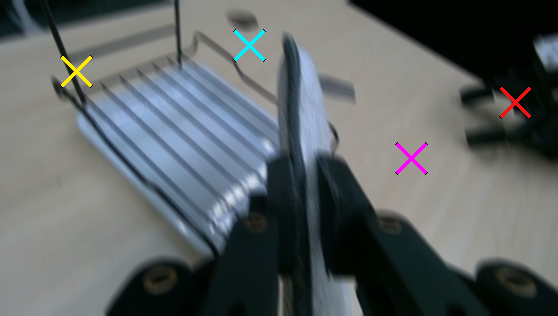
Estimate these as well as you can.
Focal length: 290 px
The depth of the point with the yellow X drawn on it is 0.30 m.
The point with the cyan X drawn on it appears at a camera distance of 0.41 m.
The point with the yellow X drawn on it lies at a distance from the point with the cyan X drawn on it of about 0.21 m.
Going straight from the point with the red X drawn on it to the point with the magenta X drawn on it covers 0.20 m.
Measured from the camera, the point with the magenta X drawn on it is 0.34 m away.
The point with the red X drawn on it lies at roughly 0.40 m from the camera.
